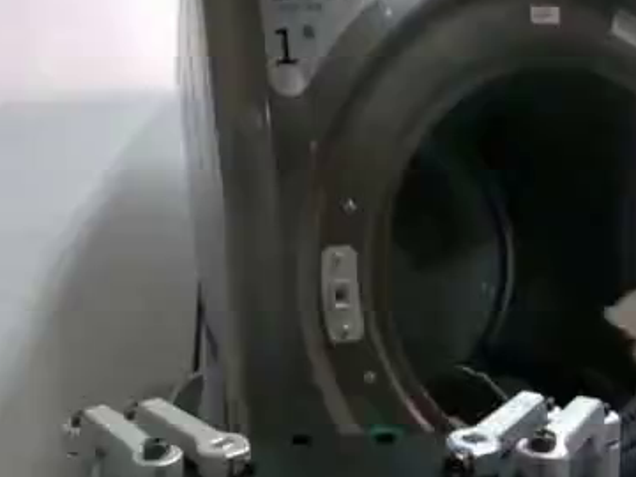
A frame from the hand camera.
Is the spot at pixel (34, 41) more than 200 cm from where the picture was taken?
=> Nope
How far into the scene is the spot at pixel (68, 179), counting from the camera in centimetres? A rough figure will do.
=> 130 cm
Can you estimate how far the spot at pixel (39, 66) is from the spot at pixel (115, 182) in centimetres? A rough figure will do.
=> 31 cm
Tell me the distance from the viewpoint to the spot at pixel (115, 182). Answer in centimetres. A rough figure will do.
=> 133 cm
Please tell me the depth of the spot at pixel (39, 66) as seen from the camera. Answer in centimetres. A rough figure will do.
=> 129 cm
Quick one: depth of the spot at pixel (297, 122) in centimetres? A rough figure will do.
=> 53 cm
